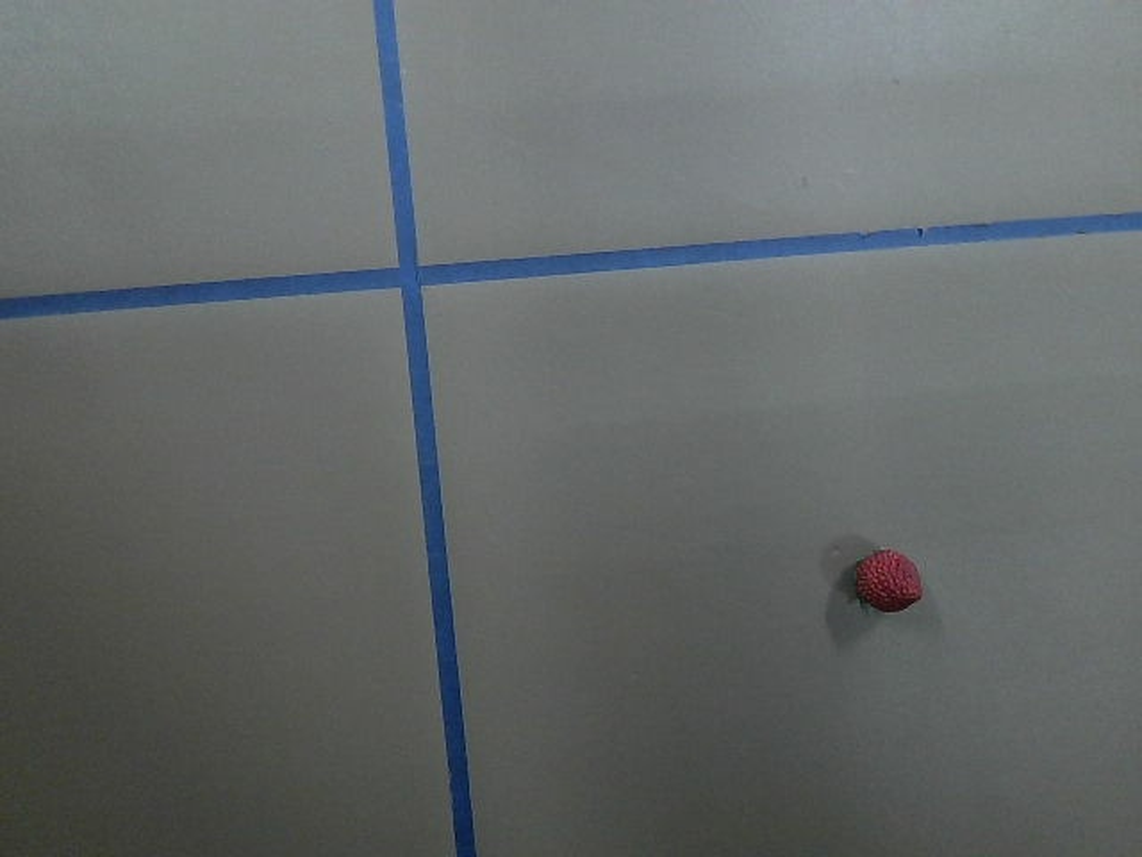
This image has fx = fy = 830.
Prompt: Looking at the red strawberry, how wide is it, in meters? Number only.
Response: 0.029

